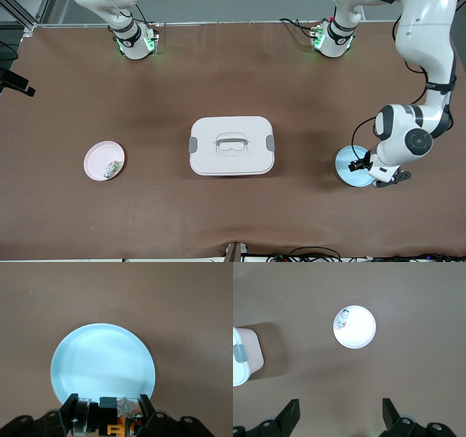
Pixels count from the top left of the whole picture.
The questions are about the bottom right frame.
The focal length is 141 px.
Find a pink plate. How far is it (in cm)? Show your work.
Position in the image: (360, 333)
Endpoints: (333, 327), (376, 327)
Apparent size = 376 - 333 = 43 px
Physical size: about 18.5 cm
Distance = focal length * physical size / apparent size = 141 * 18.5 / 43 = 60.7 cm
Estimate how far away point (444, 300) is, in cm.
59.1
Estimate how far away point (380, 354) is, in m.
0.640
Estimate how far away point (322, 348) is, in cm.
64.6
